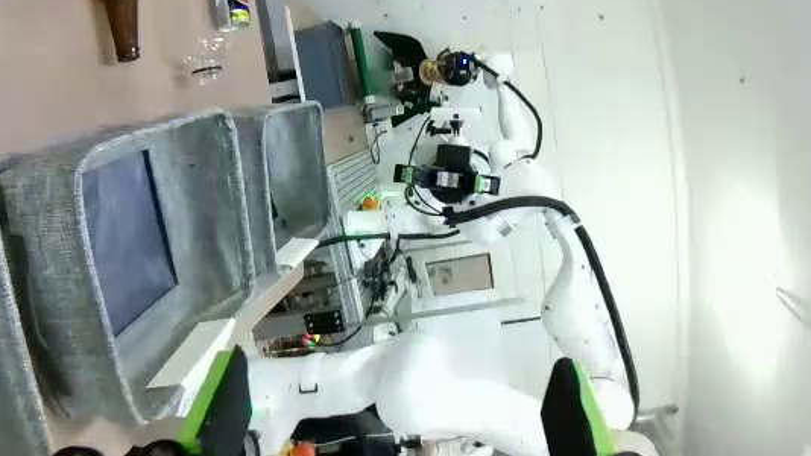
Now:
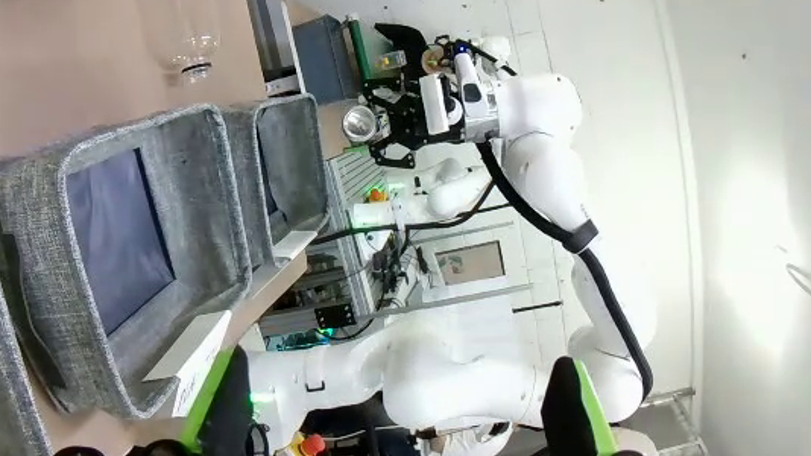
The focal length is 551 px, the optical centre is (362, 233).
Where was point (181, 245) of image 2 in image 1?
[185, 249]
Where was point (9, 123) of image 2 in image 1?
[19, 119]
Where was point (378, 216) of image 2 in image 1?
[372, 224]
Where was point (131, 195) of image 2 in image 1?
[137, 197]
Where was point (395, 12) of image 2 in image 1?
[395, 21]
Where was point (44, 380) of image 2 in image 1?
[48, 387]
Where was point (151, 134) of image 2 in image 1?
[161, 136]
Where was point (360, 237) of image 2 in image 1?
[353, 245]
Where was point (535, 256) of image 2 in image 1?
[524, 270]
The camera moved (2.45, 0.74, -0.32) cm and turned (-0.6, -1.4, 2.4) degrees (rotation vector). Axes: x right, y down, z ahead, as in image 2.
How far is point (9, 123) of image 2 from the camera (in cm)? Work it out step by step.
Same point in image 1: (19, 119)
Lens distortion: too large to triangulate
Depth ≈ 41.6 cm
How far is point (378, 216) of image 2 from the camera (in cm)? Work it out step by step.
Same point in image 1: (372, 224)
Lens distortion: small
Without the rotation = (372, 224) rotated by (0.6, 1.4, -2.4) degrees = (385, 218)
Disparity in x = 385 − 378 = 7 px, too small to triangulate
Depth ≈ 201.6 cm
